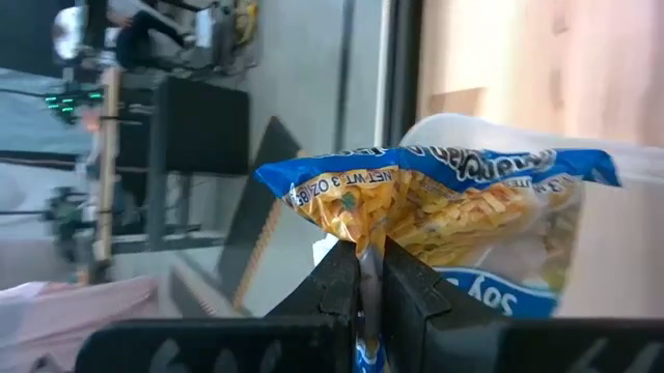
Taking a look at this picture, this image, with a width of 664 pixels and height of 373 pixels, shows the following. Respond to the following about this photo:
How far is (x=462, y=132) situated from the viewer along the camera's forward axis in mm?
140

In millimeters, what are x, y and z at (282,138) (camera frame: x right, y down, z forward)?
(-318, -312, 2054)

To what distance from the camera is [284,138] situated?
203.2 cm

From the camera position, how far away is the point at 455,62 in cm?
22.4

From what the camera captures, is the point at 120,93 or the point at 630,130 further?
the point at 120,93

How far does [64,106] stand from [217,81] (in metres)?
1.086

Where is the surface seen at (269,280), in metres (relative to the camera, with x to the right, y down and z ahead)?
(-0.373, 0.516, 1.906)

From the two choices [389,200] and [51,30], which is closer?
[389,200]

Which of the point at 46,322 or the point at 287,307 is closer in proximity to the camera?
the point at 287,307

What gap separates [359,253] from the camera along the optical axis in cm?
8.7

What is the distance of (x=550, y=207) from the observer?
0.110 m

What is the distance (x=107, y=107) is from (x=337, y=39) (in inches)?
62.40

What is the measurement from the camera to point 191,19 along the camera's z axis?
3132 millimetres

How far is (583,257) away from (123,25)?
3.307 meters

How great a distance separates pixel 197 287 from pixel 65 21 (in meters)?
2.135

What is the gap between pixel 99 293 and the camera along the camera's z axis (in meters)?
3.323

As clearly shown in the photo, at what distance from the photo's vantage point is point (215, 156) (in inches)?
87.51

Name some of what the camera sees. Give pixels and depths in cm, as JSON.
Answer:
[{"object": "blue-and-yellow packet", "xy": [446, 202], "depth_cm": 10.4}]
